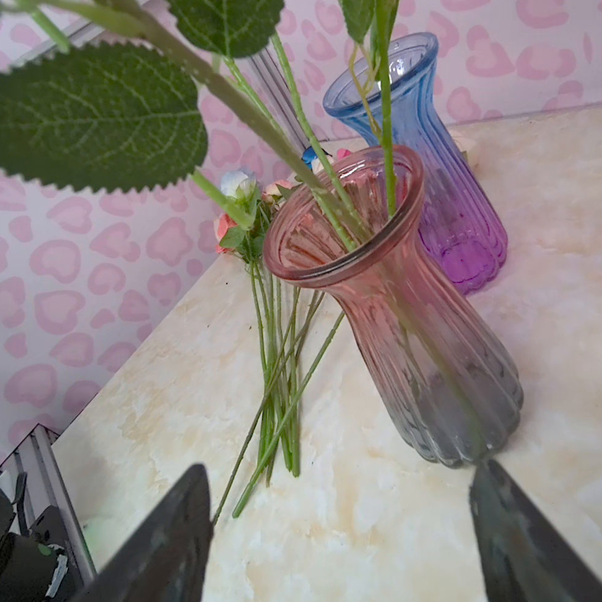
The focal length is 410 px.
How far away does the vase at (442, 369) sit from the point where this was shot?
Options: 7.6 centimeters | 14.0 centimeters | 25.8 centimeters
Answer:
25.8 centimeters
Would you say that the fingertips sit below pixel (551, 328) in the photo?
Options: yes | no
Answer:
yes
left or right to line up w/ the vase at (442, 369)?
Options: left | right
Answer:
right
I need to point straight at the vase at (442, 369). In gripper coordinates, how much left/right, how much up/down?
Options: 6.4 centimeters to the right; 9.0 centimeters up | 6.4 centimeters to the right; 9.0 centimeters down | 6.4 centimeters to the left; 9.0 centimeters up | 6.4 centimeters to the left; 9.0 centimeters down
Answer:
6.4 centimeters to the right; 9.0 centimeters down
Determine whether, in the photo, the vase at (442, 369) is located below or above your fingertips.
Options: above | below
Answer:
above
